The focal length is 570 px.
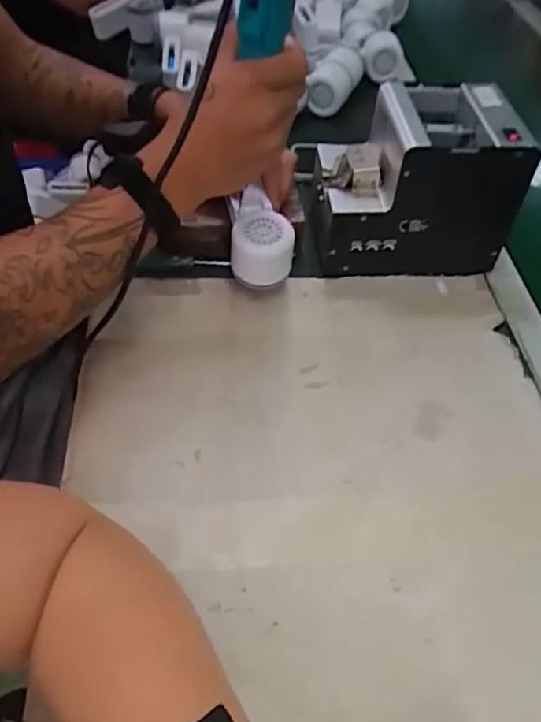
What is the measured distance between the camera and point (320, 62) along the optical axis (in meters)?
0.788

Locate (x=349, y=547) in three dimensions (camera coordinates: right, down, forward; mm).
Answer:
(58, 136, 411)

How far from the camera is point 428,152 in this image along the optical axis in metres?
0.489

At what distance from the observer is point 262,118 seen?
1.474 ft

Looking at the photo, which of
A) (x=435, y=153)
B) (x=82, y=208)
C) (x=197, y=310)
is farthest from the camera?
(x=197, y=310)

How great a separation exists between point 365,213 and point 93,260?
254 millimetres

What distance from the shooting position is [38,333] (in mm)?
408

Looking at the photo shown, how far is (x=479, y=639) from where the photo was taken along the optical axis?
0.372 meters

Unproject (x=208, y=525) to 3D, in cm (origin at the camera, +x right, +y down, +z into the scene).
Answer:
(-4.5, 12.0, 41.3)

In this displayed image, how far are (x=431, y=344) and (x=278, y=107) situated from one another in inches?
9.89

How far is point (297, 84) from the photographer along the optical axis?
0.445m

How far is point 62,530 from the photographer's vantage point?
0.279 metres

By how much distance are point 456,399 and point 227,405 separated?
0.200m

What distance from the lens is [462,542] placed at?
416 millimetres

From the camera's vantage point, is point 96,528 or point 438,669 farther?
point 438,669

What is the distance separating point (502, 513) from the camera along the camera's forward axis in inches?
16.94

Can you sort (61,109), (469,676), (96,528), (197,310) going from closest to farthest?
(96,528), (469,676), (197,310), (61,109)

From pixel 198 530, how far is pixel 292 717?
0.442 feet

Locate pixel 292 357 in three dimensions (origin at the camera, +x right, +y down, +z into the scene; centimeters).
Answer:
(2.0, -0.3, 51.9)

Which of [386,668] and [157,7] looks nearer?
[386,668]

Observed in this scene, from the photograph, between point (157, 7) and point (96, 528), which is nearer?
point (96, 528)

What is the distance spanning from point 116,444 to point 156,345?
0.108m

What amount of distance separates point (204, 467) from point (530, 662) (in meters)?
0.262
